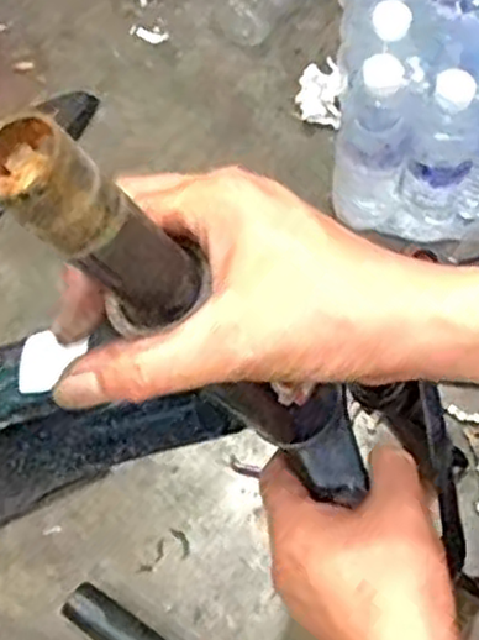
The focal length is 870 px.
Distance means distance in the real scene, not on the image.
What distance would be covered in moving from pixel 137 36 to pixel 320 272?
2.587ft

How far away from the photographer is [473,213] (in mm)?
879

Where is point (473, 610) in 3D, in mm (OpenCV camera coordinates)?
(201, 249, 732)

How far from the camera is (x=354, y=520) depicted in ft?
1.33

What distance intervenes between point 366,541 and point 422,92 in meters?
0.45

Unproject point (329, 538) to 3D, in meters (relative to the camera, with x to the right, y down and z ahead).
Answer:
(0.042, 0.101, 0.404)

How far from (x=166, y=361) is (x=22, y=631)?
1.772 feet

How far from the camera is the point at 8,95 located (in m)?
0.99

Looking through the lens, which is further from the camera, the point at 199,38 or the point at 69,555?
the point at 199,38

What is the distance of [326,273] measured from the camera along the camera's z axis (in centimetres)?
30.5

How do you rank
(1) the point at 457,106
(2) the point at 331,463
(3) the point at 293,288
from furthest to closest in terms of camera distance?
(1) the point at 457,106, (2) the point at 331,463, (3) the point at 293,288

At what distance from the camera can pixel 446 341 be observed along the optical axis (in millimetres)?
301

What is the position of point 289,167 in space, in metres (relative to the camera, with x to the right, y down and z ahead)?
(0.059, -0.173, 0.988)

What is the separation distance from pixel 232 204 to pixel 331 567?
0.18 meters

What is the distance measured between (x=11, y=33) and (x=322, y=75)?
35.9 centimetres

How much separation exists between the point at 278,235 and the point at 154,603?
20.90 inches

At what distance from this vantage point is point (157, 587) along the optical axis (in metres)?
0.77

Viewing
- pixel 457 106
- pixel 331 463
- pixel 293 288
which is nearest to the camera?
pixel 293 288

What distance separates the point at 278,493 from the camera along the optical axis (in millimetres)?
436

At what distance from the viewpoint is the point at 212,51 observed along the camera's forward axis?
0.98 m

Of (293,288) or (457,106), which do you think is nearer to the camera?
(293,288)

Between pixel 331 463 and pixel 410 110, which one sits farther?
pixel 410 110

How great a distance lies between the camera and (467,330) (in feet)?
0.98
